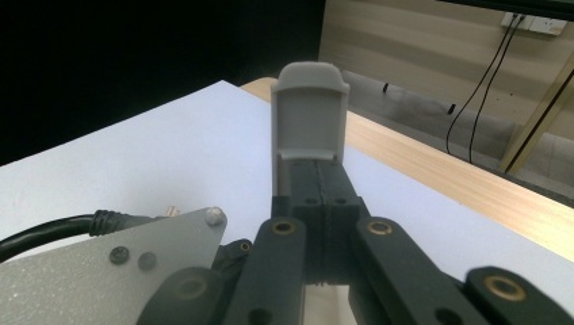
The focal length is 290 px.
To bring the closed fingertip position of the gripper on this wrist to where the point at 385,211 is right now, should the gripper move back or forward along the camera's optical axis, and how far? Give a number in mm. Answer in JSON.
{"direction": "forward", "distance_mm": 173}

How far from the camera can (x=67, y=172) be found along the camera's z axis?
1.065 feet

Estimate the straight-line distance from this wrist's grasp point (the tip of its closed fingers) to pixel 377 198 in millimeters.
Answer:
206

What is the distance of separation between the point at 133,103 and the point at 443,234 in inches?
27.61

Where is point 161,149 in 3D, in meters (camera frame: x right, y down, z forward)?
(-0.151, -0.017, 0.358)

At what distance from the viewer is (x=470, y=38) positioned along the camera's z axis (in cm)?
110.6

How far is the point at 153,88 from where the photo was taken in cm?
72.5

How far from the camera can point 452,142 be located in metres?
1.466

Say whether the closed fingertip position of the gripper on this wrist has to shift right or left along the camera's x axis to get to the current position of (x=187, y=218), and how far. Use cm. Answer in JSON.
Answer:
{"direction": "left", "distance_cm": 3.7}

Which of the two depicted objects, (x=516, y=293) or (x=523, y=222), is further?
(x=523, y=222)

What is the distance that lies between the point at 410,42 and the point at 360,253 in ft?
4.574

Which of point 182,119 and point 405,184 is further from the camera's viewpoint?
point 182,119

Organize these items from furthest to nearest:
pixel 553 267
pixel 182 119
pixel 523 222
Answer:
pixel 182 119
pixel 523 222
pixel 553 267

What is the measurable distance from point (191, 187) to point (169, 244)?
251mm

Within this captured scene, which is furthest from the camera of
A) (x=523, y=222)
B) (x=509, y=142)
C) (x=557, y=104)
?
(x=509, y=142)

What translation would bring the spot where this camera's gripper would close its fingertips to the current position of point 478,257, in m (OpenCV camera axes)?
(0.155, 0.072, 0.135)

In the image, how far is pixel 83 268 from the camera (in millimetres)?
64

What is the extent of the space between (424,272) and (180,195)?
0.916 ft

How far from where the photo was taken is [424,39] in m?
1.209

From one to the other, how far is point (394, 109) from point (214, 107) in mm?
1513

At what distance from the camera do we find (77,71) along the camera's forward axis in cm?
58.1

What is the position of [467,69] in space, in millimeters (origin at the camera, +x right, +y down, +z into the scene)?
(727, -374, 1166)

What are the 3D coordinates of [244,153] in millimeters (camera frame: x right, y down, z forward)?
(-50, -11, 353)

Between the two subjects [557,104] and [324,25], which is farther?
[324,25]

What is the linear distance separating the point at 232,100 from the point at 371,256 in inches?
16.32

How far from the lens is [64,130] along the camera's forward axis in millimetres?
611

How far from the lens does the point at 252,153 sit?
0.353 m
